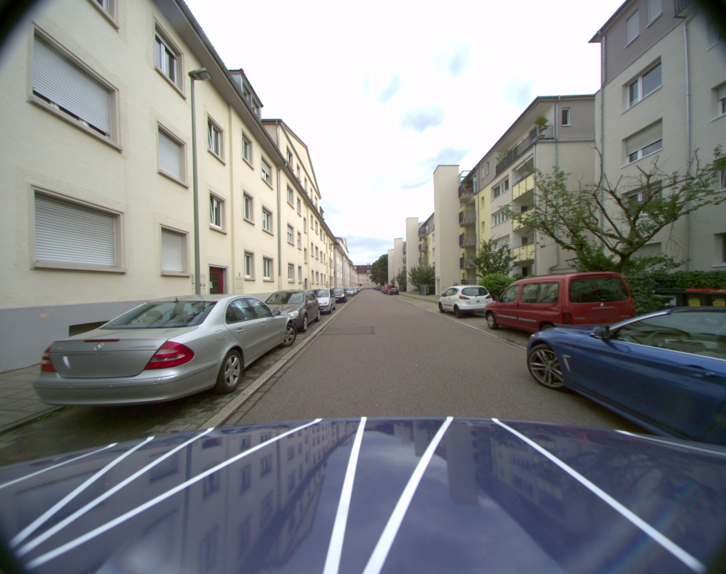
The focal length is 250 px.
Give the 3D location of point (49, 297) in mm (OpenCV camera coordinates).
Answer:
(-6201, 146, 5013)

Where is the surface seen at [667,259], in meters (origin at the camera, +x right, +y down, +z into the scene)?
(13.17, -1.33, 11.06)

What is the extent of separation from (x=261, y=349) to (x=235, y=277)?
8473mm

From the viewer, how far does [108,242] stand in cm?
633

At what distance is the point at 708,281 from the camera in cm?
815

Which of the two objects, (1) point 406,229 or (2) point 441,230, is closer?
(2) point 441,230

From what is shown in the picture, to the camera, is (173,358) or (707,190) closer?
(173,358)

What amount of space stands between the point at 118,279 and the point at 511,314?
10651 mm

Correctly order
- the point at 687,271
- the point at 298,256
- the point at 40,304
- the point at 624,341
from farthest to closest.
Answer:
the point at 298,256 > the point at 687,271 > the point at 40,304 > the point at 624,341

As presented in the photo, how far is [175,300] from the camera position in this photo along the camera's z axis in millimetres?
8320

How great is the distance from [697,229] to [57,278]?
20.1 m

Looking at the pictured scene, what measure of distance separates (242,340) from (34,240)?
4.80 metres

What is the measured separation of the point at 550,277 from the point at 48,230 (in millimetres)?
24749

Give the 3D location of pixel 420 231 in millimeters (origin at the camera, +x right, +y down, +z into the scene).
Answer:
(11974, -12566, 54600)

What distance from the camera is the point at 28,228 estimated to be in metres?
4.74

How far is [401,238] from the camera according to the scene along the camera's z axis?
261 ft

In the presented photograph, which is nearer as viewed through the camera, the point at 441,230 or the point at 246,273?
the point at 246,273

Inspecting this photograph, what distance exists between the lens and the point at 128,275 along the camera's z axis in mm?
6702

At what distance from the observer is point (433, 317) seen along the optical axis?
13.0 m

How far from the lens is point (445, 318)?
12.8m

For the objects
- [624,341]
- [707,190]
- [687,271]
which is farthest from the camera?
[687,271]

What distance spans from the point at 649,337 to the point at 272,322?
18.8 ft

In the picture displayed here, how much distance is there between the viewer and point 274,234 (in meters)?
17.3
